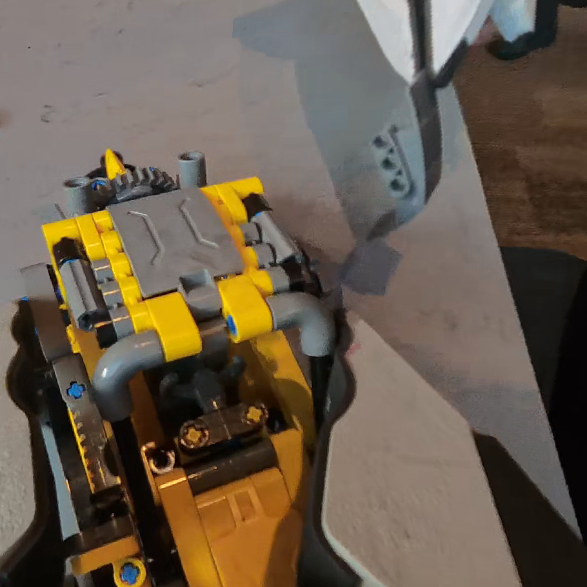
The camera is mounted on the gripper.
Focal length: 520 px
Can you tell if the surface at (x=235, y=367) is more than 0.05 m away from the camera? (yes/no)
yes
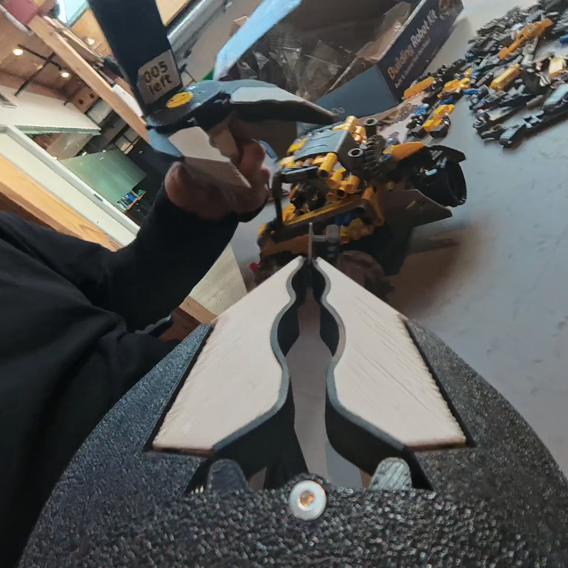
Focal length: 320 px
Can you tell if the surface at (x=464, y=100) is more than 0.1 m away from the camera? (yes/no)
yes
